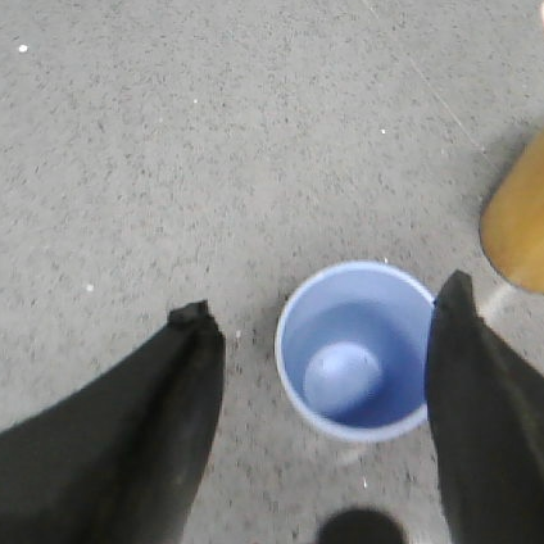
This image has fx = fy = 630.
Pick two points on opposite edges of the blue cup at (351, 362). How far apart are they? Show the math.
Real span ≈ 7.7 cm
Endpoints: (347, 440), (357, 262)
Span in the image = √((357 - 347)² + (440 - 262)²) = 178 px
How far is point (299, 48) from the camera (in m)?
0.478
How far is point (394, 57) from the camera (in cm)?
48.1
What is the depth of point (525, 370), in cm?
9.3
